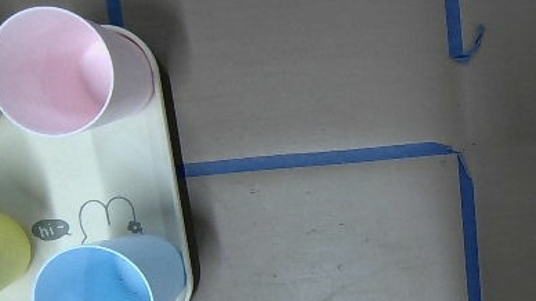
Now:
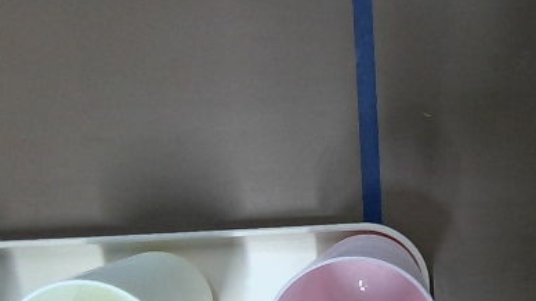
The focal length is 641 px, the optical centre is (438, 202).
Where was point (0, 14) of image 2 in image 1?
out of view
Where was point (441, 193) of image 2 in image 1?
[166, 3]
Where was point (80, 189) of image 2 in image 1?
out of view
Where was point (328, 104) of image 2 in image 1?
out of view
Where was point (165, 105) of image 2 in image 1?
out of view
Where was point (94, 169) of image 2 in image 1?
out of view
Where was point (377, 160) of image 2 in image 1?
out of view
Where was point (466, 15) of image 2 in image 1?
out of view
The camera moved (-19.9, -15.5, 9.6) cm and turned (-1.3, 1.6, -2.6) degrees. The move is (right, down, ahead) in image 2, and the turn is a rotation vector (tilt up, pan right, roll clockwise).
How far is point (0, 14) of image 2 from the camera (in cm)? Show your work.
In image 1: out of view, so can't triangulate
Depth by eye ≈ 32.3 cm
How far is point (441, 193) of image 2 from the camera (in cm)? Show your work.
In image 1: (166, 3)
Lens distortion: small
Corrected for the turn = (166, 3) rotated by (1.3, -1.6, 2.6) degrees = (152, -28)
Parallax in x = 152 - 441 = -289 px
Pixels from centre = 152 - 438 = -286 px
Depth = (focal length * move right - pixels from centre * move ahead) / parallax = (641 * (-19.9) - (-286) * 9.6) / (-289) = (-12755.9 - (-2745.6)) / (-289) = -10010.3 / (-289) = 34.6 cm
